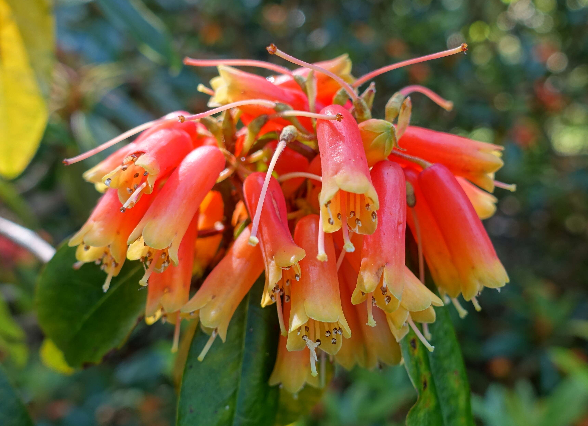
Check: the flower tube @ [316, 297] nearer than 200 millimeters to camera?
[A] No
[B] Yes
B

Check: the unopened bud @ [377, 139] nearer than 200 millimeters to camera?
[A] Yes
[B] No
A

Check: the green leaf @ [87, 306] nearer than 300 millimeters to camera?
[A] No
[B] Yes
B

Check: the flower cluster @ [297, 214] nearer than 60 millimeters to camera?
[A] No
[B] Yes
A

